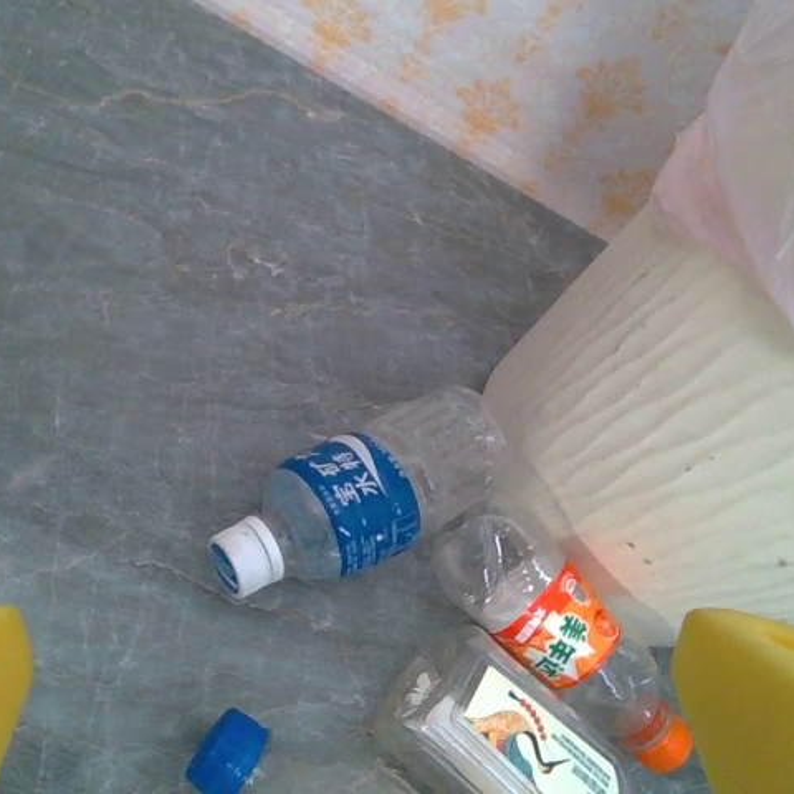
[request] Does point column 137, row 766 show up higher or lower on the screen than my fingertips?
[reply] lower
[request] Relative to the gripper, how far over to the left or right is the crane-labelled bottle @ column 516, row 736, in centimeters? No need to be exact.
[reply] right: 7 centimeters
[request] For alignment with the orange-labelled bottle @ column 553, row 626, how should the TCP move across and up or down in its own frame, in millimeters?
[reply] right: 95 millimeters, then down: 156 millimeters
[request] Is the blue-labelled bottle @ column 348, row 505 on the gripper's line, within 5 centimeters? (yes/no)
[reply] no
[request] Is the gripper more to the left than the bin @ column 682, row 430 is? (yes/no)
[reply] yes
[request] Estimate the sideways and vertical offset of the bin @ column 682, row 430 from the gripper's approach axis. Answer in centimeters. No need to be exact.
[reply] right: 13 centimeters, then down: 5 centimeters
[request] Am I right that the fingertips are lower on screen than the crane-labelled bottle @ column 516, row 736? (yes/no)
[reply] no
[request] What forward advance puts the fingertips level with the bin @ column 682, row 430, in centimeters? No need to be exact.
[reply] 16 centimeters
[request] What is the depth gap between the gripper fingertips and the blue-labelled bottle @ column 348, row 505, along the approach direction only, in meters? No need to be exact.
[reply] 0.17 meters
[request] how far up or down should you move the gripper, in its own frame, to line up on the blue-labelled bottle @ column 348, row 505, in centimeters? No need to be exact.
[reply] down: 9 centimeters
